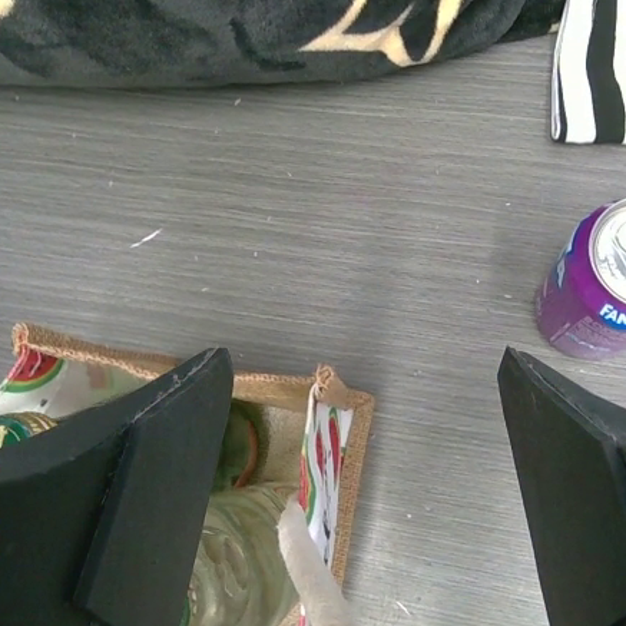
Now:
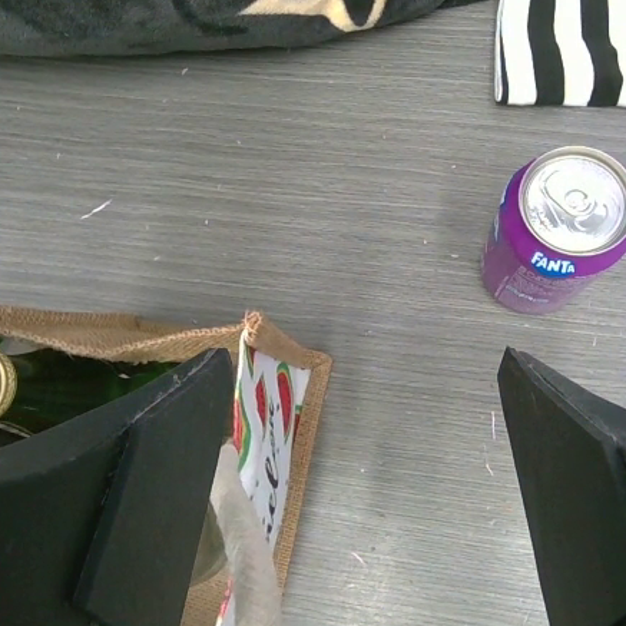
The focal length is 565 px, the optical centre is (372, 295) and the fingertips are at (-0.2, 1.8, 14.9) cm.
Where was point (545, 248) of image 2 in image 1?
[615, 300]
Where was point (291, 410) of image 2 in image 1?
[338, 454]
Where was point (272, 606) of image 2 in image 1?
out of view
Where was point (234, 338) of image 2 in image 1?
[303, 391]
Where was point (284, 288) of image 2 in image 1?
[332, 324]
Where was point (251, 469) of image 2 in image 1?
[316, 526]
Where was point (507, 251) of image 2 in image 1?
[571, 299]
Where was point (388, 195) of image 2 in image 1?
[441, 232]
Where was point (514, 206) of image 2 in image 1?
[583, 256]
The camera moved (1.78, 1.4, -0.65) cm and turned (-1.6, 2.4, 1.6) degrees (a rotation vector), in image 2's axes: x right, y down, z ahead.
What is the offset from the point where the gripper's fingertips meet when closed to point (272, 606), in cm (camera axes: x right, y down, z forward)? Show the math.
Match in image 1: out of view, so can't triangulate
Estimated depth ≈ 21.4 cm
Right of the camera = (x - centre x) * depth / focal length = (272 - 372) * 21.4 / 565 = -3.8 cm
Down from the camera = (y - centre y) * depth / focal length = (606 - 295) * 21.4 / 565 = 11.8 cm
From the fingertips = (right, down, depth) - fingertips = (-3.8, 11.8, 21.4) - (-0.2, 1.8, 14.9) = (-3.6, 10.0, 6.5) cm
Between the fingers? no
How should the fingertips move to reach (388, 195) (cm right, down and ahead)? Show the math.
Match in image 1: (441, 232)
Lens distortion: small
Without the rotation = (441, 232) rotated by (1.6, -2.4, -1.6) degrees = (415, 215)
Shift in x = 415 - 388 = 27 px
Pixels from centre = 415 - 372 = 43 px
Depth = (focal length * move right - pixels from centre * move ahead) / shift = (565 * 1.78 - 43 * (-0.65)) / 27 = (1005.7 - (-27.95)) / 27 = 1033.65 / 27 = 38.3 cm
Right of the camera = (x - centre x) * depth / focal length = (388 - 372) * 38.3 / 565 = 1.1 cm
Down from the camera = (y - centre y) * depth / focal length = (195 - 295) * 38.3 / 565 = -6.8 cm
From the fingertips = (right, down, depth) - fingertips = (1.1, -6.8, 38.3) - (-0.2, 1.8, 14.9) = (1.3, -8.6, 23.4) cm
Between the fingers? no
